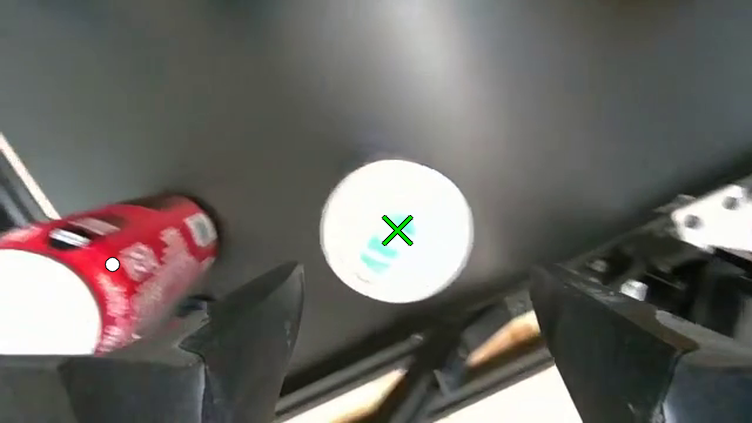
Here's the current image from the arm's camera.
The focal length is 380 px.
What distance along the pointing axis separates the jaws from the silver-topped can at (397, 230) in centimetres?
7.3 centimeters
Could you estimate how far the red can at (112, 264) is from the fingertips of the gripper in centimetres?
13.9 centimeters
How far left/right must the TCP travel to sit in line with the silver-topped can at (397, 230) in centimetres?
0.3 centimeters left
